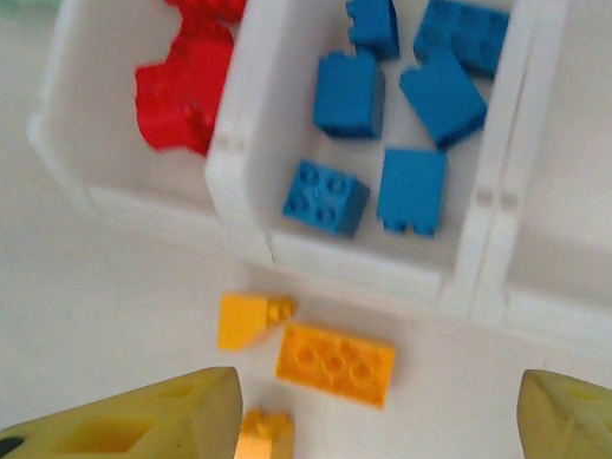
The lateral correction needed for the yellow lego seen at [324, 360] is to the left.
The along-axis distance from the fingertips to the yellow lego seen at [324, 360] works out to 12.4cm.
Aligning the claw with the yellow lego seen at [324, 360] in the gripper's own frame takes 2.9cm to the left and 10.8cm down.
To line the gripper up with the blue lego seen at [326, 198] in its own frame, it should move 2.7cm to the left and 2.3cm down.
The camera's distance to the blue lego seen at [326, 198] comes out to 24.0cm.
